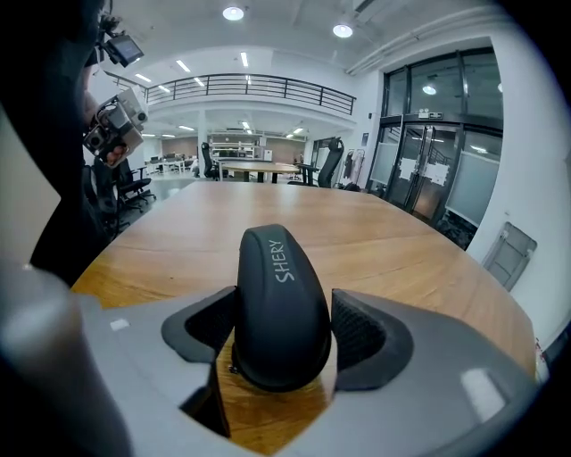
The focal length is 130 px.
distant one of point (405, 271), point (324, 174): Point (324, 174)
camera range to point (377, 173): 3253 mm
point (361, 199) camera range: 548 mm
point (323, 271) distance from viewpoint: 151 mm
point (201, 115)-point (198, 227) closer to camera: Point (198, 227)
